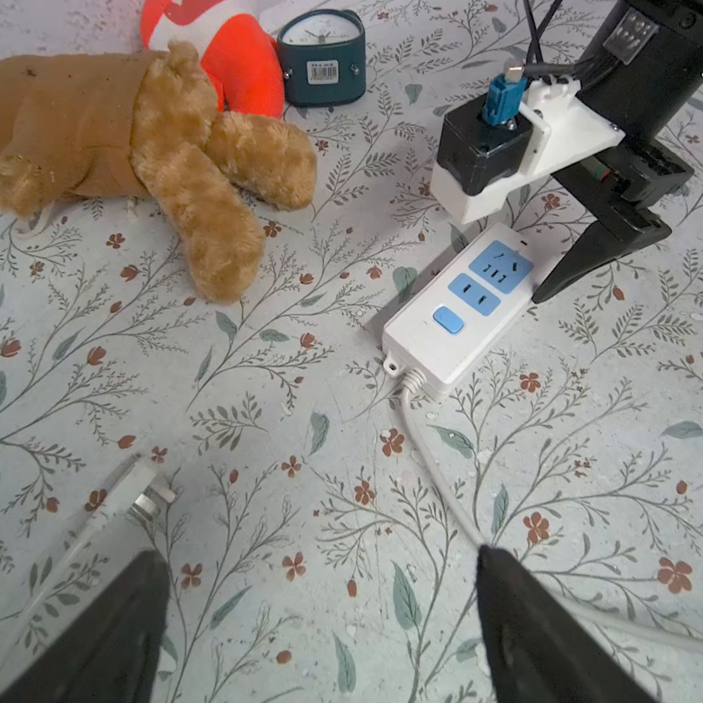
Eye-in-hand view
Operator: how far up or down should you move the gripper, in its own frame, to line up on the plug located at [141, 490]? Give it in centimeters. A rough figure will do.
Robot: down by 12
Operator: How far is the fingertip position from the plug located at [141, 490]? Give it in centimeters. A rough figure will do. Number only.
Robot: 21
